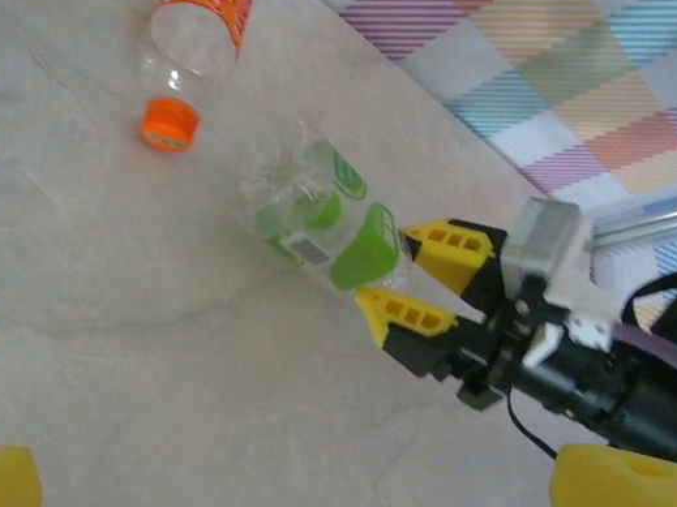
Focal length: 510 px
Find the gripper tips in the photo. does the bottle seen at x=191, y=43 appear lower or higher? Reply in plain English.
The bottle seen at x=191, y=43 is higher in the photo.
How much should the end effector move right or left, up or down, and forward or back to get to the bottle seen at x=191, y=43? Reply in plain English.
5.7 cm left, 6.6 cm up and 25.3 cm forward to reach the bottle seen at x=191, y=43.
